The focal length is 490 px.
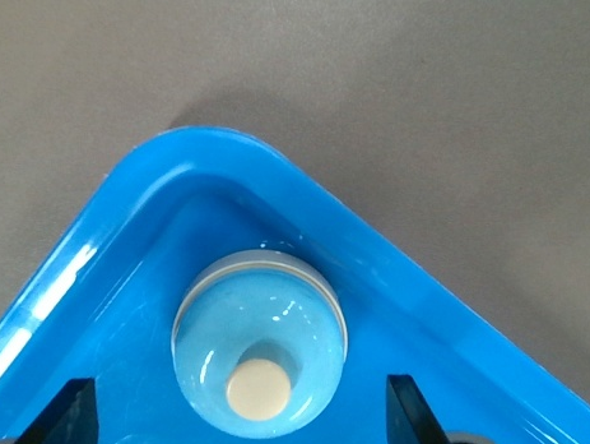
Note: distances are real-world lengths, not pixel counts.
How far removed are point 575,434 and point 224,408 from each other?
120mm

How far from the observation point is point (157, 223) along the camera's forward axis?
0.555ft

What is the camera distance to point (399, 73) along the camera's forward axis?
17.6cm

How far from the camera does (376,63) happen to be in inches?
6.88

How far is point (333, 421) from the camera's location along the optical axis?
0.201 metres

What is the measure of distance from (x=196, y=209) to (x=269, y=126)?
40mm

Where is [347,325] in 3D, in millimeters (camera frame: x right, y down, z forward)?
(20, 40, 192)

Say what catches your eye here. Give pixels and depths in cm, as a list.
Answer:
- light blue bell (260, 345): 15.5 cm
- blue tray (68, 281): 14.8 cm

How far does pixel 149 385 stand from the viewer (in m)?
0.193

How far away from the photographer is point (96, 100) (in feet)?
0.559

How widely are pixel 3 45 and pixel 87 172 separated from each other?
52 mm

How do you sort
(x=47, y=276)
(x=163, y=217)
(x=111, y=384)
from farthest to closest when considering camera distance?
1. (x=111, y=384)
2. (x=163, y=217)
3. (x=47, y=276)

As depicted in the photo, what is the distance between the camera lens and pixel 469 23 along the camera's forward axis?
0.570 ft

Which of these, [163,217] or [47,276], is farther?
[163,217]

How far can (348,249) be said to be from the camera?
0.510ft

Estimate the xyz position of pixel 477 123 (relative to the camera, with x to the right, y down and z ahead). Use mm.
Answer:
(67, -36, 182)

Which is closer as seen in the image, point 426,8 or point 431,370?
point 426,8

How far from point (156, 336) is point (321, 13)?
13.4 cm
